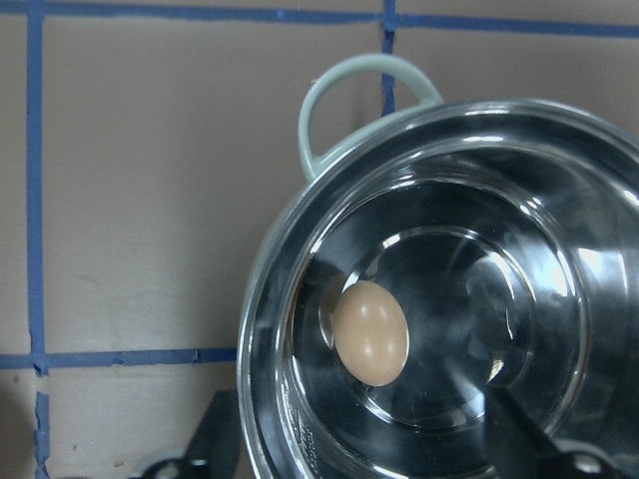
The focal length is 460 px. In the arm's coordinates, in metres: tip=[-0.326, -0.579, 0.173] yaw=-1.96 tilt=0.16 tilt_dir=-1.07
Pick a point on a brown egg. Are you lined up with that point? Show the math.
Brown egg: pixel (369, 324)
Spot straight below the gripper: (322, 337)
Error right in the image ≈ 0.026 m
Error up in the image ≈ 0.011 m
Image right, in the arm's axes = (cos(yaw), sin(yaw)) = (cos(-1.96), sin(-1.96)) = (-0.379, -0.925)
Image up, in the arm's axes = (-sin(yaw), cos(yaw)) = (0.925, -0.379)
Move = error right · image right + error up · image up = 0.026 · (-0.379, -0.925) + 0.011 · (0.925, -0.379) = (0.000, -0.028) m
Target = tip + move = (-0.326, -0.579) + (0.000, -0.028) = (-0.326, -0.607) m
Length of the move = √(0.000² + (-0.028)²) = 0.028 m
Lined up (within 0.02 m)? 0.028 ≥ 0.02, so no
